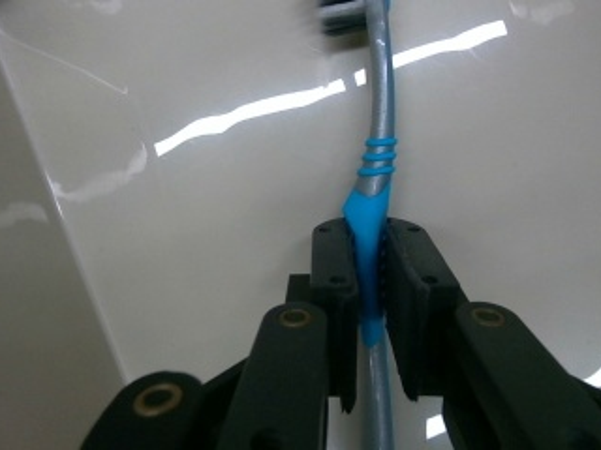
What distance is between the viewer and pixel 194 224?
0.388 ft

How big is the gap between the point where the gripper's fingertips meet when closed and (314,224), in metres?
0.017

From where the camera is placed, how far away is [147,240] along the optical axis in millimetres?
120

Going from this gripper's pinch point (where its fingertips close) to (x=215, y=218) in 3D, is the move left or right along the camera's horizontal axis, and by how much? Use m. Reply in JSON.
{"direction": "left", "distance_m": 0.042}

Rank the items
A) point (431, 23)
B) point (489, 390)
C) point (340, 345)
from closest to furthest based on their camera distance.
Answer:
point (489, 390) < point (340, 345) < point (431, 23)

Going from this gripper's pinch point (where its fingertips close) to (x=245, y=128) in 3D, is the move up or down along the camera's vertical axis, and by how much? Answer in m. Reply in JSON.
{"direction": "up", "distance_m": 0.034}

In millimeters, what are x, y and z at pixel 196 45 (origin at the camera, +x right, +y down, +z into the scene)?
(-28, -49, 114)

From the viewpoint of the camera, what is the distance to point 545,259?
10.9cm

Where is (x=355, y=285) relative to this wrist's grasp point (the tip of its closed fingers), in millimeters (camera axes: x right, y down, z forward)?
(-8, 4, -36)

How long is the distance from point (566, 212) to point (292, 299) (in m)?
0.082

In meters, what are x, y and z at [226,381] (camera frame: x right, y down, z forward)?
(-0.012, 0.025, 0.066)

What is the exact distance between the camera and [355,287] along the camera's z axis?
76mm

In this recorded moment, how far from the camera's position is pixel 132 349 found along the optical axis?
12.4 centimetres

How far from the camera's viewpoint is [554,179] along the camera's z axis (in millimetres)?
108

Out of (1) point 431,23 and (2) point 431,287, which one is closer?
(2) point 431,287

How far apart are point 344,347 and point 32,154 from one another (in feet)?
0.340

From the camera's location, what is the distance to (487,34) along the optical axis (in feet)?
0.350

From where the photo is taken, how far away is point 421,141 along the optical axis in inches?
4.34

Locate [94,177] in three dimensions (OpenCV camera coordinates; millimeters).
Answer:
(-58, -14, 120)

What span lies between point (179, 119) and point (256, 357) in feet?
0.255

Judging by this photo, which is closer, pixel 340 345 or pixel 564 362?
pixel 340 345

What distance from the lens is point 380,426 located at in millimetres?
95

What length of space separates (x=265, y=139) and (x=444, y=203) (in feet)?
0.173

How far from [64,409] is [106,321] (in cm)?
2.4

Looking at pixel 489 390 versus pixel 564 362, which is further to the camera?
pixel 564 362

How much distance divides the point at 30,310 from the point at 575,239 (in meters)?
0.147

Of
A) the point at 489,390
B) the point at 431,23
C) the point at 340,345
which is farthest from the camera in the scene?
the point at 431,23
